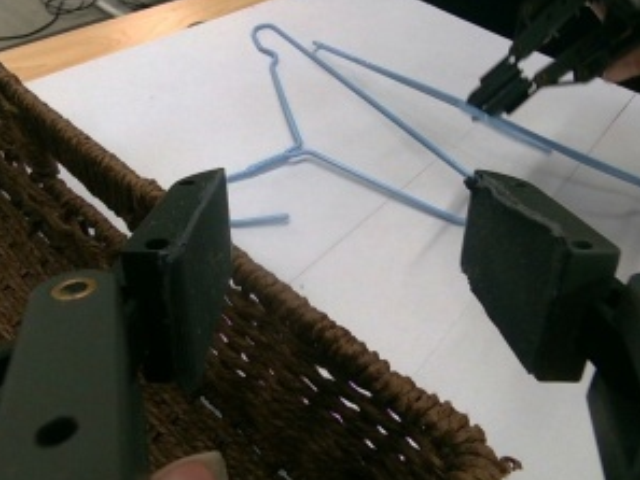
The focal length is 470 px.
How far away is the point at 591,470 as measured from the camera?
0.23 meters

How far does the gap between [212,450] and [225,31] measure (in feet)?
1.40

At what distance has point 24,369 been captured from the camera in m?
0.06

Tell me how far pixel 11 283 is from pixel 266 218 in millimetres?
155

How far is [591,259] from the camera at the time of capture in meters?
0.08

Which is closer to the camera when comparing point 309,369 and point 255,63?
point 309,369

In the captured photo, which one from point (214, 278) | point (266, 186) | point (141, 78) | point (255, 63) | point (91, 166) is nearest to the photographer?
point (214, 278)

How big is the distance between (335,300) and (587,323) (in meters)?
0.21

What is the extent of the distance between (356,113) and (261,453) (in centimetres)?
30.4

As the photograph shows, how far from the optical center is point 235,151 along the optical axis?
36.7cm

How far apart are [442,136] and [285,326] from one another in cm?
31.8

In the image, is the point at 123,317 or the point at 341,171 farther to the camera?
the point at 341,171

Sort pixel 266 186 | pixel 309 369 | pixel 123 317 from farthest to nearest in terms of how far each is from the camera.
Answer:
1. pixel 266 186
2. pixel 309 369
3. pixel 123 317

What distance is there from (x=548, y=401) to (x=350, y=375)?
0.582ft

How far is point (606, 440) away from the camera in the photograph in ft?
0.24

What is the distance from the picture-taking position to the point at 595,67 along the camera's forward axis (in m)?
0.27

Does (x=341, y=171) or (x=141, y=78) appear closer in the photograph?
(x=341, y=171)

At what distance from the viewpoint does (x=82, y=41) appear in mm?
482

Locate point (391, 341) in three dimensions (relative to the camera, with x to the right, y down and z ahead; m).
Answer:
(0.042, 0.059, 0.272)

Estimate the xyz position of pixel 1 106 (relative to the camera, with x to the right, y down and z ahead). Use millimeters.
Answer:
(-154, -64, 224)

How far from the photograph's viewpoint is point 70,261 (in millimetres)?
271

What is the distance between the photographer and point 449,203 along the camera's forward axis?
1.177 ft

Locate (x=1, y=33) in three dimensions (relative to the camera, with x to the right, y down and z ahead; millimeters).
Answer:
(-1100, -714, 1605)
